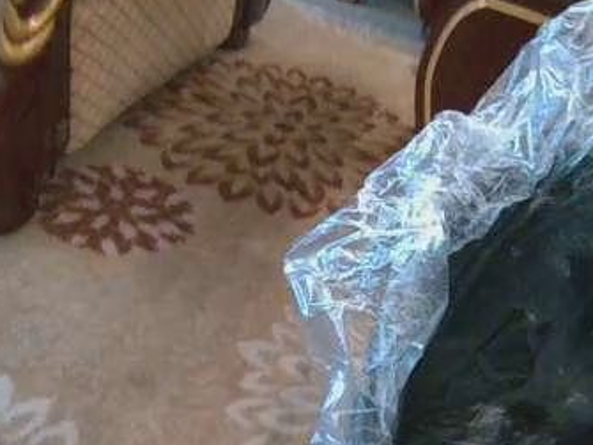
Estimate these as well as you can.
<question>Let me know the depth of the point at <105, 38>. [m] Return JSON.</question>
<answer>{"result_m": 0.971}</answer>
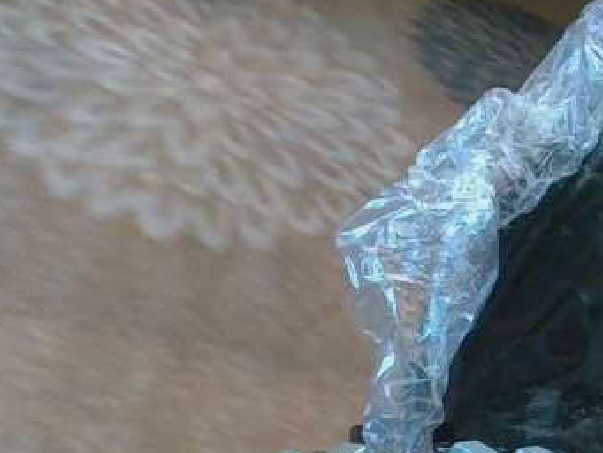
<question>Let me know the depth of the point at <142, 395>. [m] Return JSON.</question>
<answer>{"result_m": 0.501}</answer>
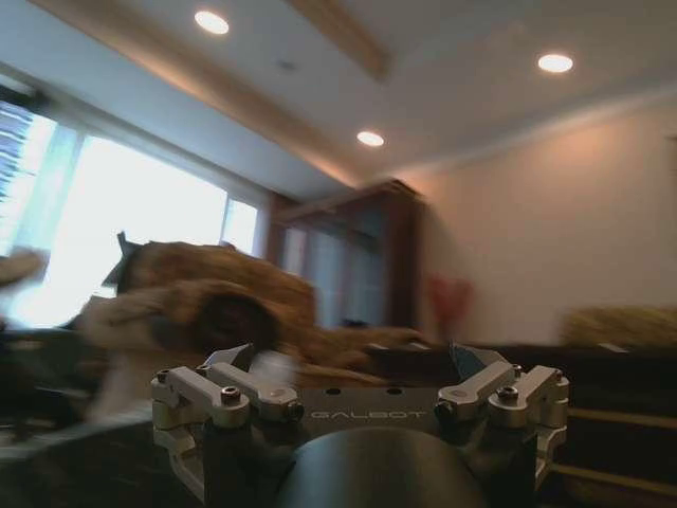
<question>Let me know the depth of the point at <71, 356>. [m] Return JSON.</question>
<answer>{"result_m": 2.407}</answer>
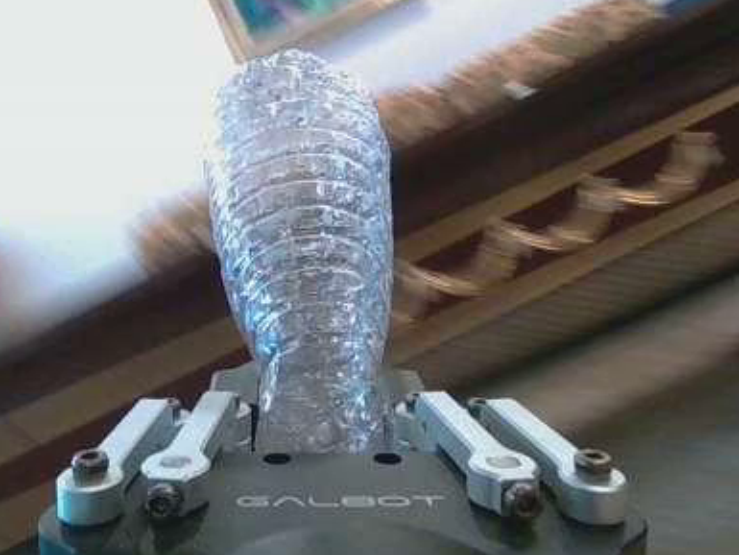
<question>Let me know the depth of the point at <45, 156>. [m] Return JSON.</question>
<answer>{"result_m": 2.825}</answer>
